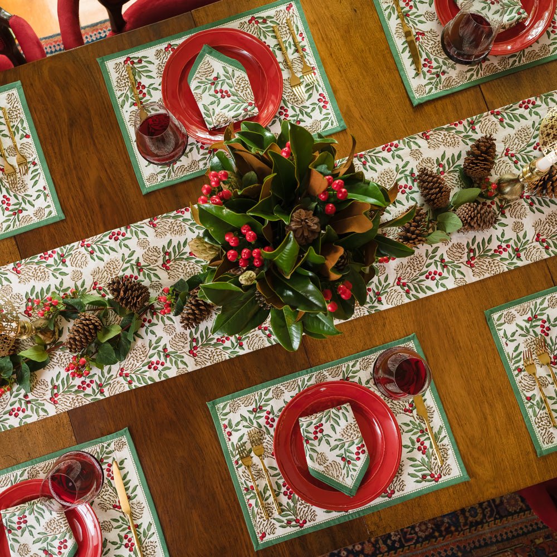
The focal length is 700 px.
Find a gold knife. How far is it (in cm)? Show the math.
Location: (428, 425)
Edge pixels: (416, 394), (442, 465)
Size in pixels = √((442 - 416)² + (465 - 394)²) = 76 px
Actual size ≈ 16.2 cm
Distance from the camera = focal length · actual size / size in pixels = 700 · 16.2 / 76 = 149.2 cm
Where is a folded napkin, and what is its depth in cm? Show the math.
Location: (335, 448)
Edge pixels: (323, 411), (351, 496)
Size in pixels = √((351 - 323)² + (496 - 411)²) = 89 px
Actual size ≈ 18.8 cm
Distance from the camera = focal length · actual size / size in pixels = 700 · 18.8 / 89 = 147.9 cm
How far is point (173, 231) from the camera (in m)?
1.548
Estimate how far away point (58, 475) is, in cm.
146.7
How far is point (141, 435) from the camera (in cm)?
152.7
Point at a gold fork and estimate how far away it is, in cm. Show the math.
Location: (259, 453)
Edge pixels: (252, 429), (279, 513)
Size in pixels = √((279 - 252)² + (513 - 429)²) = 88 px
Actual size ≈ 19.0 cm
Distance from the camera = focal length · actual size / size in pixels = 700 · 19.0 / 88 = 151.1 cm
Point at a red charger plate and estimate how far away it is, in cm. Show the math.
Location: (371, 433)
Edge pixels: (274, 452), (400, 436)
Size in pixels = √((400 - 274)² + (452 - 436)²) = 127 px
Actual size ≈ 27.2 cm
Distance from the camera = focal length · actual size / size in pixels = 700 · 27.2 / 127 = 149.9 cm
